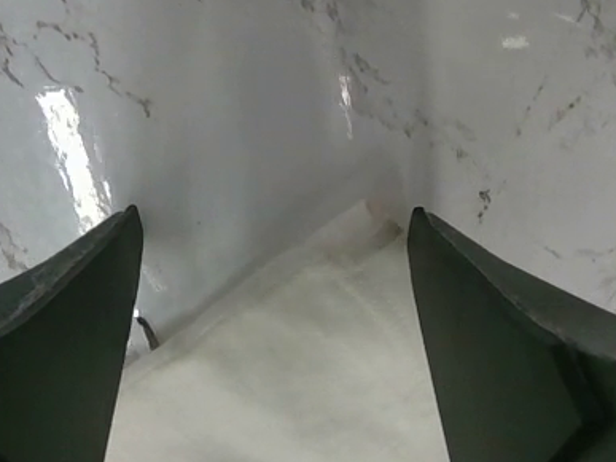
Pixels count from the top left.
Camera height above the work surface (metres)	0.14
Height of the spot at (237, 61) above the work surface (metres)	0.00
